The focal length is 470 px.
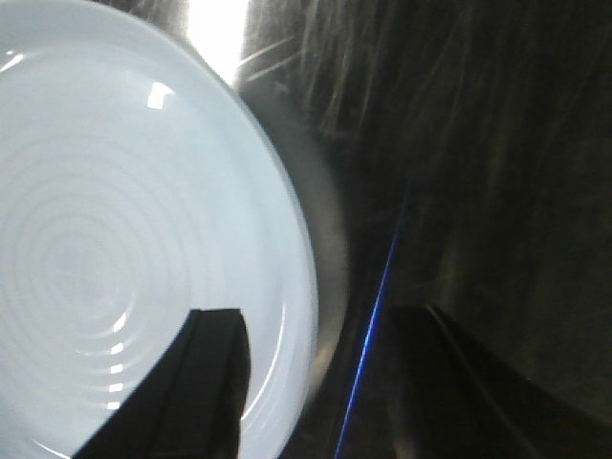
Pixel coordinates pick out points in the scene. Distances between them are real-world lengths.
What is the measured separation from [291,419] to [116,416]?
99mm

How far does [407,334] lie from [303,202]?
0.252 ft

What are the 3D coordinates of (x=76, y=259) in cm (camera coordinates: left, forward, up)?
(8.9, 18.6, -1.8)

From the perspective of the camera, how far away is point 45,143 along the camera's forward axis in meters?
0.183

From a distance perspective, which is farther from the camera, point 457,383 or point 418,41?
point 418,41

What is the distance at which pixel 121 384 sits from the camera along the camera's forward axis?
0.604 feet

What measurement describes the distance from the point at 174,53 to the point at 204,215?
0.058 meters

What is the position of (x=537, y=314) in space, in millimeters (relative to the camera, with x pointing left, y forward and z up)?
(-70, 143, -30)

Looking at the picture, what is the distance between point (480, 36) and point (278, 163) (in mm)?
72

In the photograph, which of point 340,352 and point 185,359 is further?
point 340,352

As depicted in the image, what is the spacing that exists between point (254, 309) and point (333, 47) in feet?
0.304

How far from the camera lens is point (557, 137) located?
13.7cm

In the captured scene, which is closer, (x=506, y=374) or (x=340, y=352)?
(x=506, y=374)

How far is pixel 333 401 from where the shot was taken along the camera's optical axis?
16.7 centimetres

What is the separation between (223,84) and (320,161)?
1.67 inches

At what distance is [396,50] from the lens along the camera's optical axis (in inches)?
5.83

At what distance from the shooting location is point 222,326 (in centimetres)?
9.7

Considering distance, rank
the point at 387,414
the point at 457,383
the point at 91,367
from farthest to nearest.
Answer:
the point at 91,367
the point at 387,414
the point at 457,383

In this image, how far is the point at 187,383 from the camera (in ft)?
0.270

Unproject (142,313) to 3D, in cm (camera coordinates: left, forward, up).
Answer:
(6.2, 18.0, -3.8)

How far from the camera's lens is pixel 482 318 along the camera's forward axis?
14.8cm

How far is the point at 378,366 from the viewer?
16.2cm

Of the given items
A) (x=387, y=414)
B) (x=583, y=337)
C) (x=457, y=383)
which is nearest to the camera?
(x=457, y=383)
